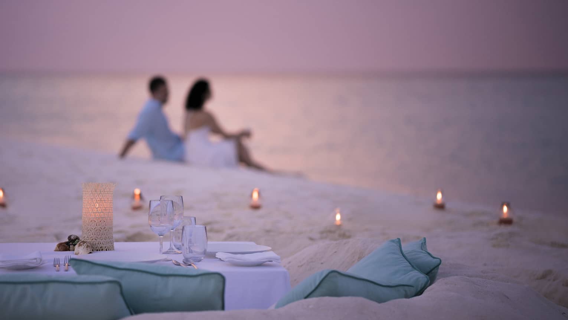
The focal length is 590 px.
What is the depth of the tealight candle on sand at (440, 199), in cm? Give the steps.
Opposite edges: (440, 189), (438, 209)
Real span: about 22.7 cm
Apparent span = sqrt((440 - 438)^2 + (209 - 189)^2) = 20 px
Depth = focal length * real span / apparent span = 590 * 22.7 / 20 = 669.6 cm
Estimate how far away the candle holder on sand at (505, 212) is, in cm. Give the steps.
Opposite edges: (505, 202), (505, 224)
Real span: about 22.2 cm
Apparent span = 224 - 202 = 22 px
Depth = focal length * real span / apparent span = 590 * 22.2 / 22 = 595.4 cm
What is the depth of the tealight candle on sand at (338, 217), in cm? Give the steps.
Opposite edges: (338, 208), (338, 225)
Real span: about 15.6 cm
Apparent span = 225 - 208 = 17 px
Depth = focal length * real span / apparent span = 590 * 15.6 / 17 = 541.4 cm
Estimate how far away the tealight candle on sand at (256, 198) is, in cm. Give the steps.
Opposite edges: (255, 188), (255, 209)
Real span: about 22.0 cm
Apparent span = 209 - 188 = 21 px
Depth = focal length * real span / apparent span = 590 * 22.0 / 21 = 618.1 cm
